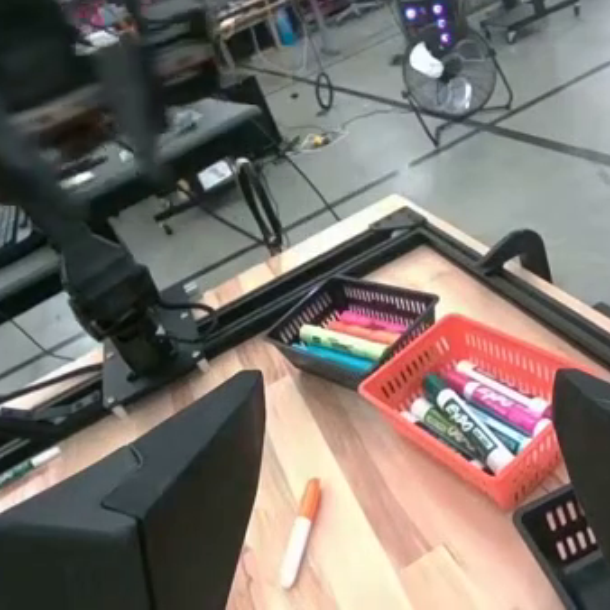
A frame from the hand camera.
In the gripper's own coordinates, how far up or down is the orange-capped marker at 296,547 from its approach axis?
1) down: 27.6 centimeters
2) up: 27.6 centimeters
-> 1) down: 27.6 centimeters
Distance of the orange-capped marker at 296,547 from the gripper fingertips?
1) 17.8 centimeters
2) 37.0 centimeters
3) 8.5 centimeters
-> 2) 37.0 centimeters
